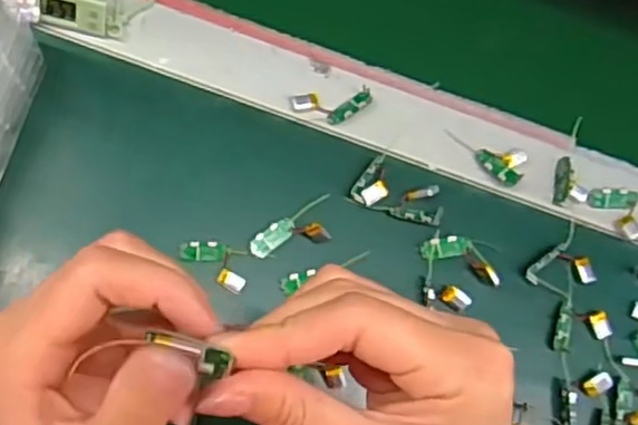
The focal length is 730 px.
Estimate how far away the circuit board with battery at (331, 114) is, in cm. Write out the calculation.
Endpoints: (290, 109), (372, 102)
Physical size ~ 4.9 cm
Size in pixels = sqrt((372 - 290)**2 + (109 - 102)**2) = 82 px
Depth = focal length * physical size / size in pixels = 730 * 4.9 / 82 = 43.6 cm
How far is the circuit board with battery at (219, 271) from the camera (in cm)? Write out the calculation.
Endpoints: (180, 245), (245, 287)
Physical size ~ 4.4 cm
Size in pixels = sqrt((245 - 180)**2 + (287 - 245)**2) = 77 px
Depth = focal length * physical size / size in pixels = 730 * 4.4 / 77 = 41.7 cm
